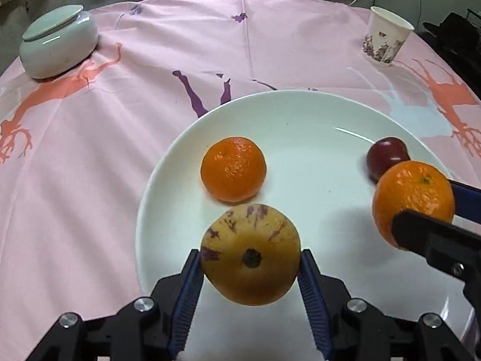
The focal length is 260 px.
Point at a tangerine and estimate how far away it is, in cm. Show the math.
Location: (233, 169)
Edges: (222, 202), (244, 137)
Apparent size = sqrt((244 - 222)^2 + (202 - 137)^2) = 69 px
True size ≈ 4.6 cm
Distance = focal length * true size / apparent size = 260 * 4.6 / 69 = 17.3 cm
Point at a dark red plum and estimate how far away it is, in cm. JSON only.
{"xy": [386, 153], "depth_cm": 18.6}
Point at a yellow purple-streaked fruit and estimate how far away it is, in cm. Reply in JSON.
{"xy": [250, 255], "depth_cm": 10.3}
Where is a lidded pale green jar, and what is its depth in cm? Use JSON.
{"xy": [57, 41], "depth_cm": 25.0}
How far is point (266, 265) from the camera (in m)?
0.10
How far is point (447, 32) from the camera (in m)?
0.75
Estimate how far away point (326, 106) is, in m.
0.23
